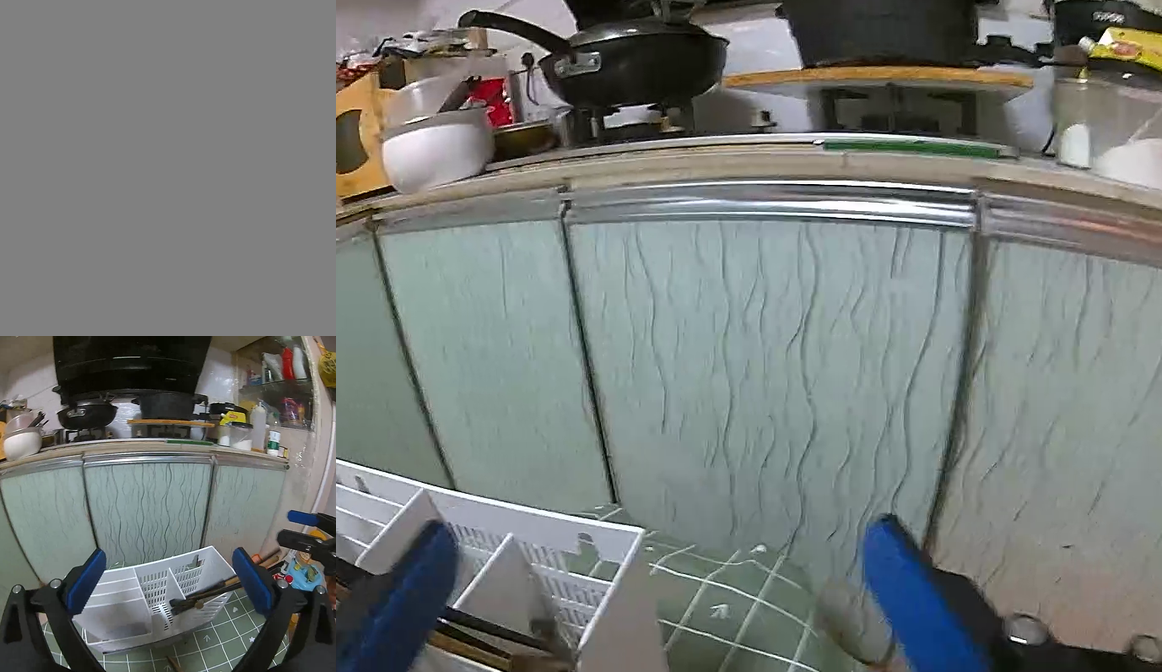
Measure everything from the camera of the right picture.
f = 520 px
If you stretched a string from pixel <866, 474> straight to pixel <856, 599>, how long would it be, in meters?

about 0.211 meters

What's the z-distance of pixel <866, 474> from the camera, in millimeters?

about 552 millimeters

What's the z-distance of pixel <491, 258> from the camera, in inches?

about 25.1 inches

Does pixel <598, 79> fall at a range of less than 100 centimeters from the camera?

yes

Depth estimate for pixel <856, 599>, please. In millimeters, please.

about 625 millimeters

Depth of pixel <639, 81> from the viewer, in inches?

about 28.1 inches

